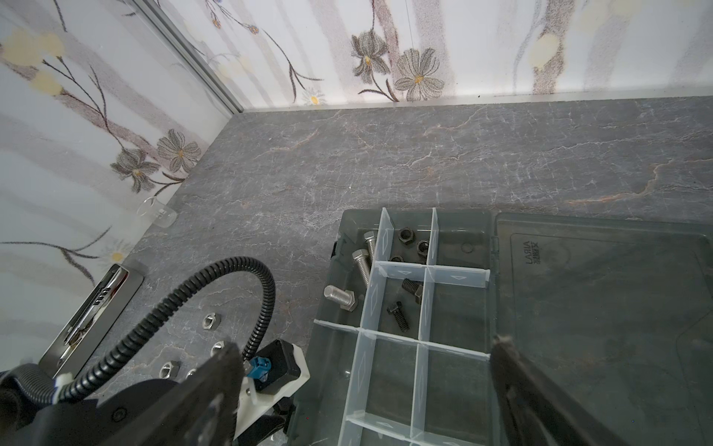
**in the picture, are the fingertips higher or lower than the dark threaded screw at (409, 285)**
Lower.

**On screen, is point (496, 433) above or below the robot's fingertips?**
Below.

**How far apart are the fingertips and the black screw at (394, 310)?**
21.9 cm.

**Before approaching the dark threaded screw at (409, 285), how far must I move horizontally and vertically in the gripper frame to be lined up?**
5.8 cm to the right / 12.2 cm down.

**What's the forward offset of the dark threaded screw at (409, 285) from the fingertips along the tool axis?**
18.1 cm.

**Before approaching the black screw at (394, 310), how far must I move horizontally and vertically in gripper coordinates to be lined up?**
3.8 cm to the right / 14.2 cm down.

